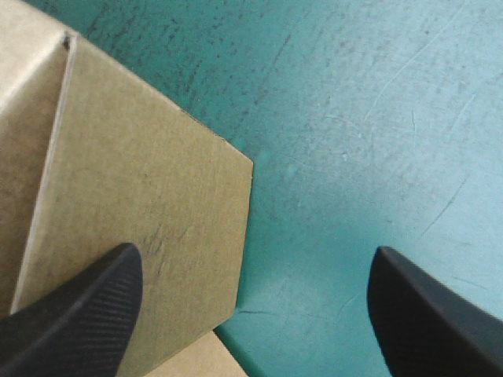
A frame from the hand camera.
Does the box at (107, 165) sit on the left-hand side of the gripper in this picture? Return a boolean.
true
